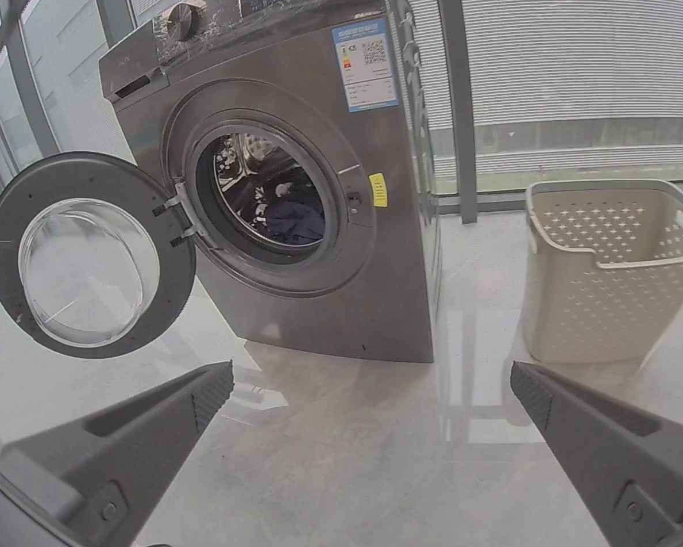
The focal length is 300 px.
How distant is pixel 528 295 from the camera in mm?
612

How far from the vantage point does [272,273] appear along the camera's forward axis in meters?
0.646

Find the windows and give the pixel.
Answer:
[604,4]

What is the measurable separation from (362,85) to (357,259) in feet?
0.990

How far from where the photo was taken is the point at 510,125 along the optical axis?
897mm

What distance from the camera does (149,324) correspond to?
0.635m

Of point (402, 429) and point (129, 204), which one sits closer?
point (129, 204)

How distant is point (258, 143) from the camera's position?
574 mm

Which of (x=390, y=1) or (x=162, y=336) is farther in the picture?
(x=162, y=336)

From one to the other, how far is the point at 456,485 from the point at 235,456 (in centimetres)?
48.3

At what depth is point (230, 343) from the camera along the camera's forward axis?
941mm

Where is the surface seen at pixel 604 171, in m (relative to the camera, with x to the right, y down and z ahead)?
(1.057, -0.364, 0.889)

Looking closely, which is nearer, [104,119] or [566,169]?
[566,169]

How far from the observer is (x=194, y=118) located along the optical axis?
447 mm

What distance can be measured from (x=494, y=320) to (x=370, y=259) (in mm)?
453

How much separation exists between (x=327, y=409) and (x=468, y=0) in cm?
125.2

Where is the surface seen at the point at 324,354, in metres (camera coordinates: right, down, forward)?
(-0.047, 0.218, 0.814)

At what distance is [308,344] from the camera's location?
2.644 feet
